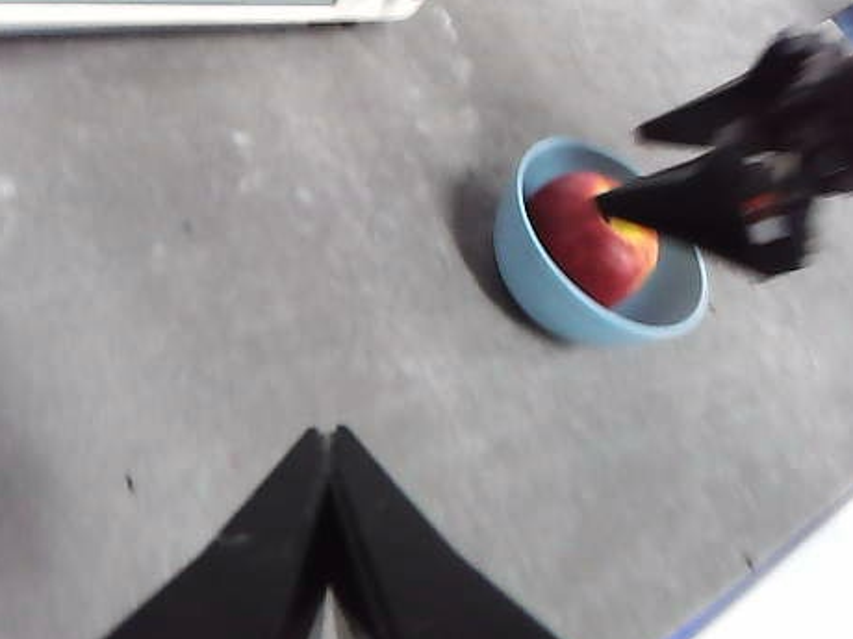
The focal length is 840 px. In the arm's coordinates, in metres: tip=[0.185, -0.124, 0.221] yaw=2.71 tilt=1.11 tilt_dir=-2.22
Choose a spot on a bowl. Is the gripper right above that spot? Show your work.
Bowl: at (547, 308)
Spot straight below the gripper: below the picture
Gap right in the picture ≈ 0.195 m
Gap up in the picture ≈ 0.198 m
Picture right, in the arm's axes = (cos(yaw), sin(yaw)) = (cos(2.71), sin(2.71)) = (-0.908, 0.418)
Picture up, in the arm's axes = (-sin(yaw), cos(yaw)) = (-0.418, -0.908)
Move = gap right × picture right + gap up × picture up = 0.195 × (-0.908, 0.418) + 0.198 × (-0.418, -0.908) = (-0.260, -0.098) m
New position = tip + move = (0.185, -0.124) + (-0.260, -0.098) = (-0.075, -0.222) m
Length of the move = √((-0.260)² + (-0.098)²) = 0.278 m
Lined up (within 0.02 m)? 0.278 ≥ 0.02, so no
